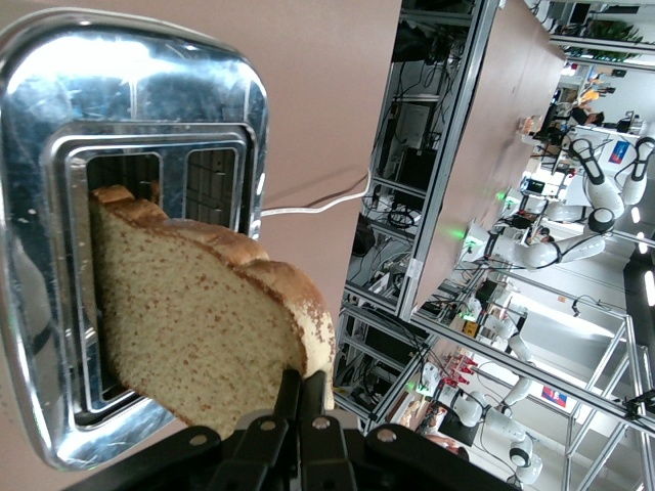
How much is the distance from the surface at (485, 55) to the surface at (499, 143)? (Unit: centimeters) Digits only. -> 76.7
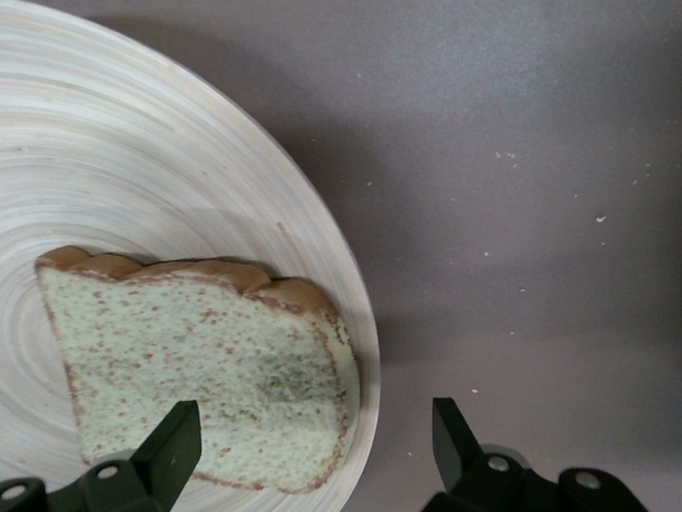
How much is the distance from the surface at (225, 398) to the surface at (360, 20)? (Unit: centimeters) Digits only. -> 17.2
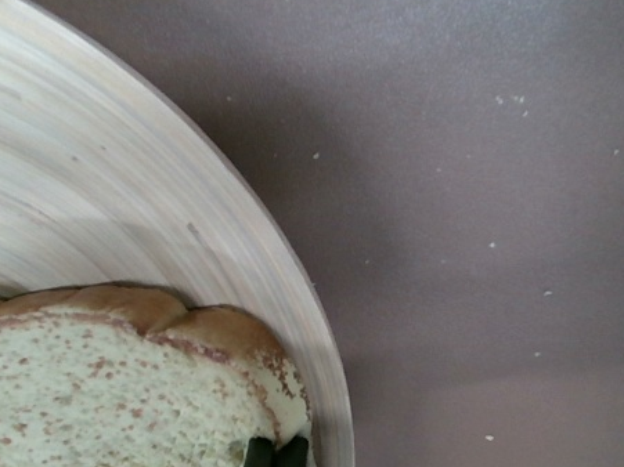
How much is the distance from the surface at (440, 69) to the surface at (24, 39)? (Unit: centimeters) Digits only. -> 11.1
